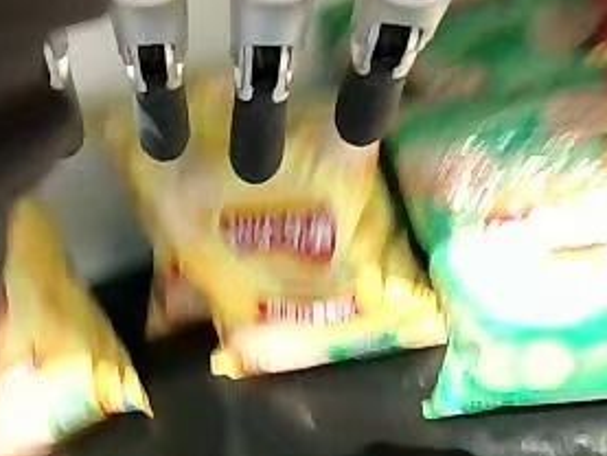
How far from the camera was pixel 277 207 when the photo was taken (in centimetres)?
53.5

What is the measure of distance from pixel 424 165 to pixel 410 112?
0.043m

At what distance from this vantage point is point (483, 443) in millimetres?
521

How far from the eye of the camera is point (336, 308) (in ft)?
1.805

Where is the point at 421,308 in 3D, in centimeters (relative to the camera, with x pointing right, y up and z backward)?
(8.6, -6.1, -54.5)

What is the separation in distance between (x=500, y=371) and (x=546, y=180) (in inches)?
5.26

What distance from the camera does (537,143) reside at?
51.6 centimetres

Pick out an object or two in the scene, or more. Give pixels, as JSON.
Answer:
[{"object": "yellow bag", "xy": [303, 259]}, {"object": "green bag", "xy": [540, 268]}]

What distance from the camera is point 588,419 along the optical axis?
0.515 meters

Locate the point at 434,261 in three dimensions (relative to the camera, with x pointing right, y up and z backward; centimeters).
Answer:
(9.1, -2.6, -52.8)

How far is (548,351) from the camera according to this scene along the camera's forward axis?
51.5 centimetres

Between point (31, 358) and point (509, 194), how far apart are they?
38.6cm

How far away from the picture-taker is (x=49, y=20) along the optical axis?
5.7cm

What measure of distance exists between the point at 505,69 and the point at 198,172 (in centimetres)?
22.6

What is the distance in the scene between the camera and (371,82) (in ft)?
0.584
